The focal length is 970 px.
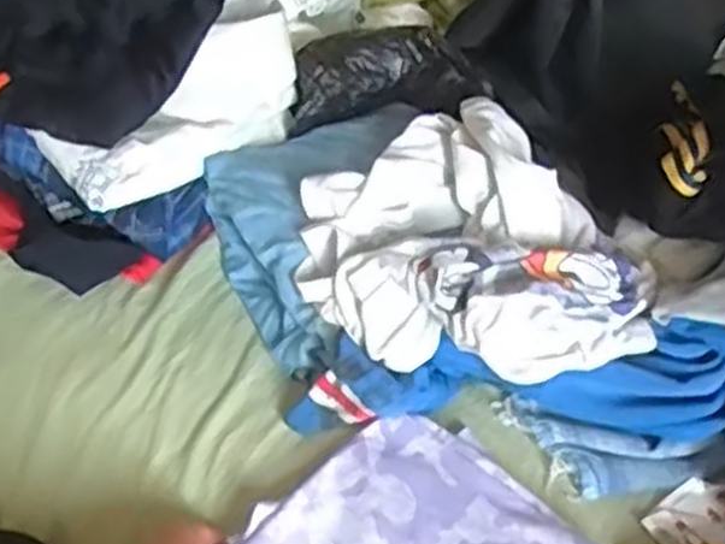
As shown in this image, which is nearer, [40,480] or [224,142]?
[40,480]

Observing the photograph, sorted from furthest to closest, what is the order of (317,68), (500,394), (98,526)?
(317,68), (500,394), (98,526)

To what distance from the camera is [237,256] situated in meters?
0.77

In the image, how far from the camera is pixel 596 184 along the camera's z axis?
0.89 metres

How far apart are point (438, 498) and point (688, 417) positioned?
182 millimetres

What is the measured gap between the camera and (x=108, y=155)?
0.69 meters

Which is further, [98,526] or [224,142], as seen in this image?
[224,142]

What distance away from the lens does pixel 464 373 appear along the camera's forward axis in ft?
2.32

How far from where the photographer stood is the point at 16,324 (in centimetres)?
71.0

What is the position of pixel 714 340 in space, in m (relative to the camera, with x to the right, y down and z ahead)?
(0.237, 0.045, 0.665)

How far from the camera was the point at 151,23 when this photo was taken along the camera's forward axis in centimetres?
75.4

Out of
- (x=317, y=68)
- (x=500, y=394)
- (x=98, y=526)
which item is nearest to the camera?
(x=98, y=526)

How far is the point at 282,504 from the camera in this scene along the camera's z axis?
62.0cm

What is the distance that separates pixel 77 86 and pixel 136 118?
49 millimetres

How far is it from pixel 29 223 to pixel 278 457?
0.902ft

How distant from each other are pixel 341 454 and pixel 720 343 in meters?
0.27

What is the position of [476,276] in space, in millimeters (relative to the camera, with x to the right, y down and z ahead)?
(77, 3, 659)

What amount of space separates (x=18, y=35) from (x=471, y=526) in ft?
1.59

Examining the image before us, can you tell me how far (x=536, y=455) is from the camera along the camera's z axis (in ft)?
2.23

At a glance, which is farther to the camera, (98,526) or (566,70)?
(566,70)

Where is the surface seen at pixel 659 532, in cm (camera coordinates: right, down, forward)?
(19.1, 16.8, 64.1)

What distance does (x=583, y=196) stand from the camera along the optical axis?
899 mm

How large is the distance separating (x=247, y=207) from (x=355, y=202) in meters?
0.09
